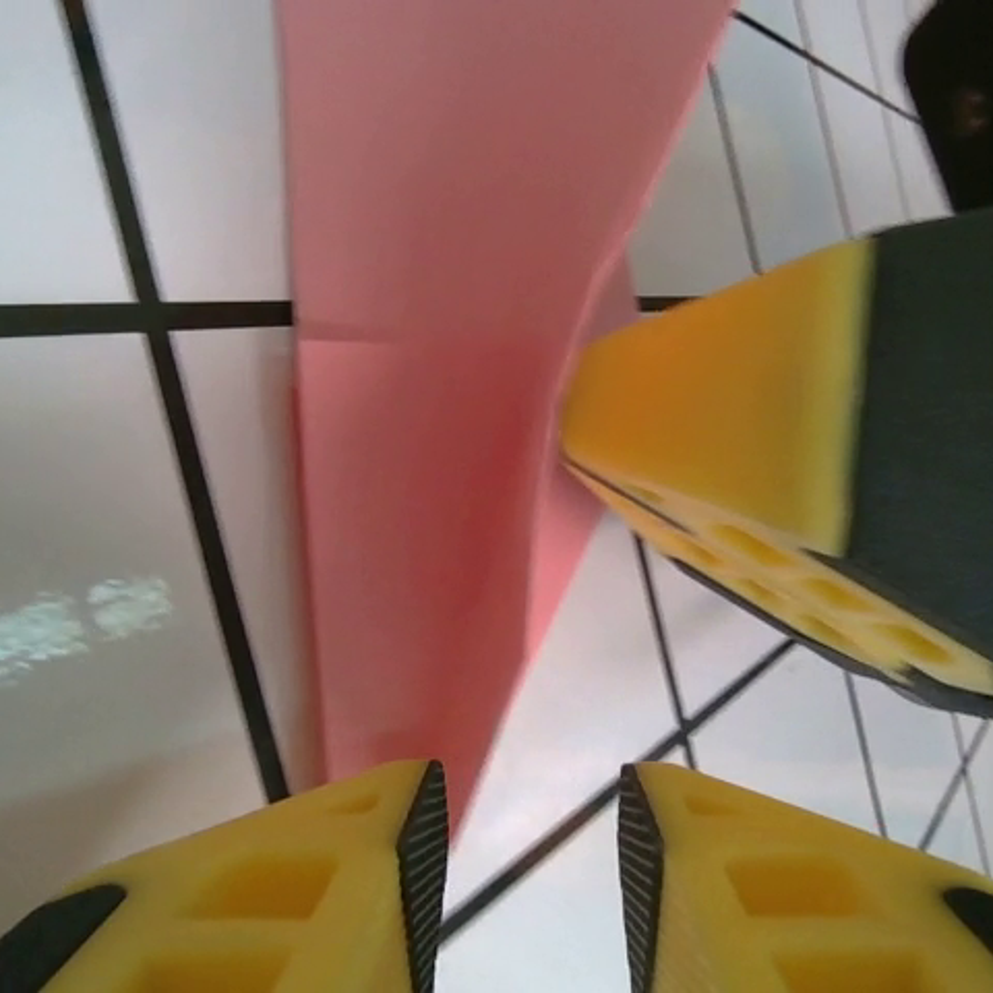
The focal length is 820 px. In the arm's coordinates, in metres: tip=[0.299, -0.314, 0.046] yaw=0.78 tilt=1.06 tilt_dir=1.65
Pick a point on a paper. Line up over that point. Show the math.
Paper: at (412, 414)
Where the gripper would land: (334, 782)
Offset right in the image ~ 0.012 m
Offset up in the image ~ 0.060 m
Image right, in the arm's axes = (cos(yaw), sin(yaw)) = (cos(0.78), sin(0.78)) = (0.711, 0.703)
Image up, in the arm's axes = (-sin(yaw), cos(yaw)) = (-0.703, 0.711)
Move = offset right * image right + offset up * image up = 0.012 * (0.711, 0.703) + 0.060 * (-0.703, 0.711) = (-0.034, 0.051) m
Target = tip + move = (0.299, -0.314) + (-0.034, 0.051) = (0.265, -0.263) m
Length of the move = sqrt((-0.034)**2 + 0.051**2) = 0.061 m
Lined up already (within 0.02 m)? 0.061 >= 0.02, so no
